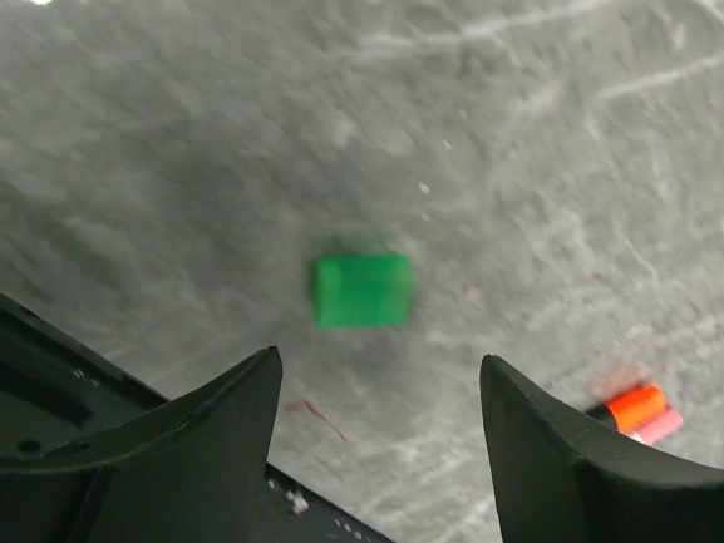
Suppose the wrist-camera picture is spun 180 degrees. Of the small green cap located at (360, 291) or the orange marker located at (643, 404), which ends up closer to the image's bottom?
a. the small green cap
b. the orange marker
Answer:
a.
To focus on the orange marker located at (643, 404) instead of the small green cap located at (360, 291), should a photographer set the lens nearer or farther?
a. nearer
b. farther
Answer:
b.
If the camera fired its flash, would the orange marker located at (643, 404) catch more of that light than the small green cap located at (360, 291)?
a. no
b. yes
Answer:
a.
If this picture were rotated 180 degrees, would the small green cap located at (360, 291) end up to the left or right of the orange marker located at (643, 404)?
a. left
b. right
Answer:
b.
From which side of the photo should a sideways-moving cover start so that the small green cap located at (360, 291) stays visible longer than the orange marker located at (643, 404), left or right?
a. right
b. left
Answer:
a.
